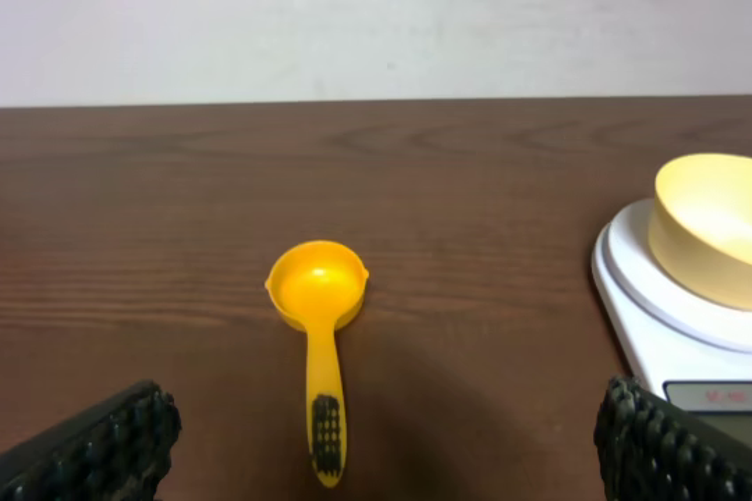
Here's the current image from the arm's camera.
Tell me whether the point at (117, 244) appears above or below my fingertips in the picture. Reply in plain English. In the picture, the point at (117, 244) is above the fingertips.
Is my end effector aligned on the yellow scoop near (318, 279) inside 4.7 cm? no
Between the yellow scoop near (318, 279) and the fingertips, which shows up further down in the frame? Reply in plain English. In the frame, the fingertips appear further down.
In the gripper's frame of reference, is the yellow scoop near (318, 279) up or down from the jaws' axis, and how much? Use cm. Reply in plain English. It's 8.8 cm down in the gripper's frame.
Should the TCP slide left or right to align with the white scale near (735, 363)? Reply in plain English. Should be right.
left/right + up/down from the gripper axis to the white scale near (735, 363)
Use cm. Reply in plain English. It's 20.3 cm right and 10.3 cm down.
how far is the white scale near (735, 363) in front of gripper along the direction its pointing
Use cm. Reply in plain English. That'd be 13.7 cm.
